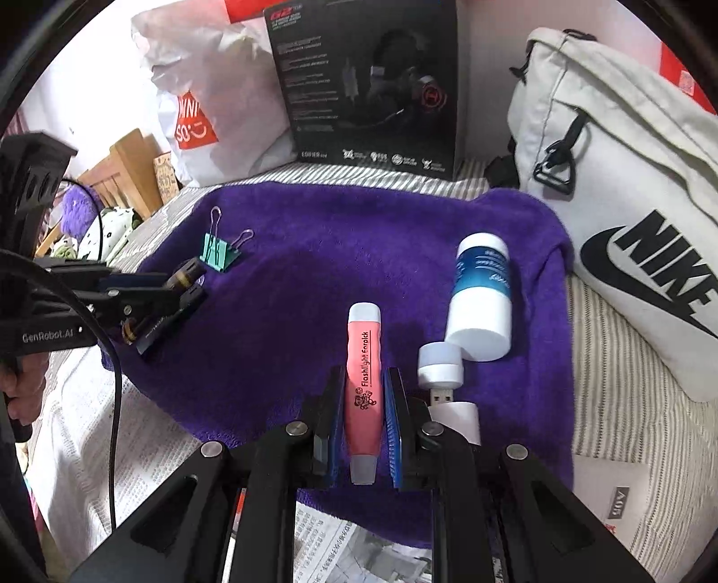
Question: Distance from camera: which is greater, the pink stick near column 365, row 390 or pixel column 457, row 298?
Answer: pixel column 457, row 298

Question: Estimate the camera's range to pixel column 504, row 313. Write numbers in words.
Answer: thirteen centimetres

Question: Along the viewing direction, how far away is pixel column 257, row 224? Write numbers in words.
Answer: twenty-five centimetres

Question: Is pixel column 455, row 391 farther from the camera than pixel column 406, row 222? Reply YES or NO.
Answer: NO

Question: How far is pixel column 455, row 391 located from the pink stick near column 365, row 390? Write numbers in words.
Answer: six centimetres

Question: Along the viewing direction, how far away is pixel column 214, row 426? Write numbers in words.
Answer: fourteen centimetres

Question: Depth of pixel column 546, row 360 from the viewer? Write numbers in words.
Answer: twelve centimetres

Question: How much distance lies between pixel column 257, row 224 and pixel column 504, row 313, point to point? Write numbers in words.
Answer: twenty-three centimetres

